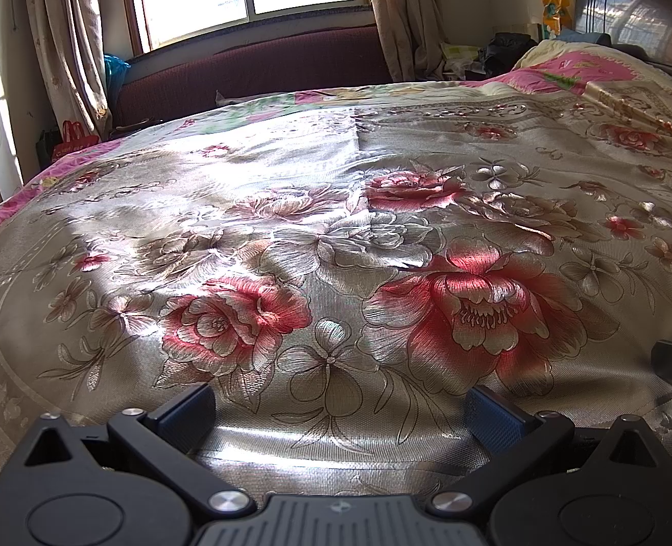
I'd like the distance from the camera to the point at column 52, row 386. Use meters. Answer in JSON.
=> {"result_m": 0.145}
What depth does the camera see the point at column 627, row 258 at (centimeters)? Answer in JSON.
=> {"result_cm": 18.9}
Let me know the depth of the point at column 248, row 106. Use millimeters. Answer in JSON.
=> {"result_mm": 864}
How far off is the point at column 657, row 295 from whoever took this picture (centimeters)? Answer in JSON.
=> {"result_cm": 16.1}
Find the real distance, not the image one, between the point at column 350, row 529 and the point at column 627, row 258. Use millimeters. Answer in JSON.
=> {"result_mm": 233}
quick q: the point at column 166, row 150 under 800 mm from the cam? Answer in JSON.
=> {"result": true}
